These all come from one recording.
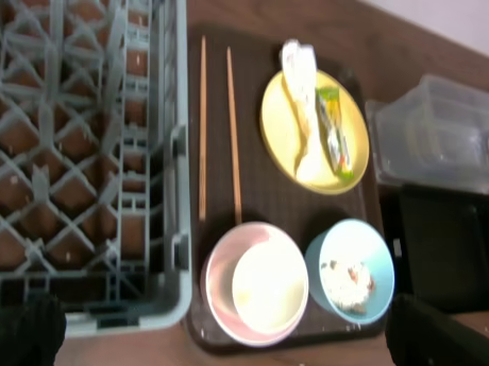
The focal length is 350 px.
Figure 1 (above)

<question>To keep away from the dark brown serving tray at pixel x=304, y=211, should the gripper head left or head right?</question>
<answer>Left</answer>
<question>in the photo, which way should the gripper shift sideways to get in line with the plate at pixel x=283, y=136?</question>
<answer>Right</answer>
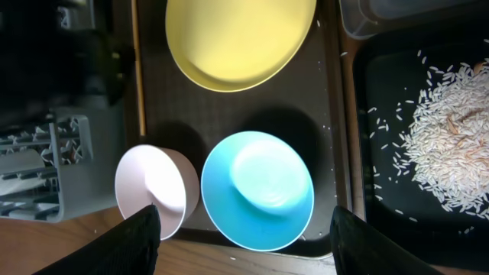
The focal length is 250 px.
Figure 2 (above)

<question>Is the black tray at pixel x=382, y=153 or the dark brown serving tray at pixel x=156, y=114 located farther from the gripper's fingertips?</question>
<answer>The dark brown serving tray</answer>
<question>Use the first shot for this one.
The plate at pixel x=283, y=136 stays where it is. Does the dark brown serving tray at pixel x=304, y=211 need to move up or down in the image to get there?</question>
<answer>Up</answer>
